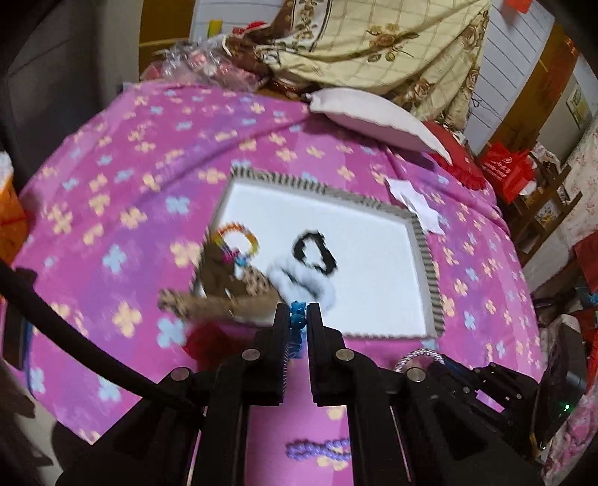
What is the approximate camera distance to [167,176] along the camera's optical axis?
318mm

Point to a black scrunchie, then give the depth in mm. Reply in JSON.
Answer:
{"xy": [314, 253], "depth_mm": 323}

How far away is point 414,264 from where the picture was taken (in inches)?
14.33

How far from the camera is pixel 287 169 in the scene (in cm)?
41.4

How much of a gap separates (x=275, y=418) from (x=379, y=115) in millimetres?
625

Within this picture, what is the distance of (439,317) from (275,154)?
415mm

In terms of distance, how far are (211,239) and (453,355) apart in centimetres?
40.5

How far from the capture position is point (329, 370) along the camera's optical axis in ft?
0.25

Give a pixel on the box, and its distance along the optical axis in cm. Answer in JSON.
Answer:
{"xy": [425, 261], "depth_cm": 34.3}

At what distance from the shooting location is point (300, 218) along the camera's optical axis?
1.153ft

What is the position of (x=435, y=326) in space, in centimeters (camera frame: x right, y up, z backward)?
(20.0, -11.1, -28.2)

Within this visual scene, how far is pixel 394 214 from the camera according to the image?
0.39 metres

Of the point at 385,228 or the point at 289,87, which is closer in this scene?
the point at 385,228

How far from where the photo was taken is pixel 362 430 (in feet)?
0.15

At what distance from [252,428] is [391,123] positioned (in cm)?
64.2

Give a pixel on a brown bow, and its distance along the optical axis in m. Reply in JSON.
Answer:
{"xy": [224, 295], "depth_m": 0.228}

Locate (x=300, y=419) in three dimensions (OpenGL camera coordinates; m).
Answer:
(0.001, -0.185, -0.203)

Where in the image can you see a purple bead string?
[318, 446]

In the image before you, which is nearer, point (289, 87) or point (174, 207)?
point (174, 207)

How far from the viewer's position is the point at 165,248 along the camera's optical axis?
0.27 metres

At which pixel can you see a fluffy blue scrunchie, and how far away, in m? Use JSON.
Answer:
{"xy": [299, 280], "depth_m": 0.253}

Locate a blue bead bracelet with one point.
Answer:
[296,317]

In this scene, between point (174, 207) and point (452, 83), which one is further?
point (452, 83)
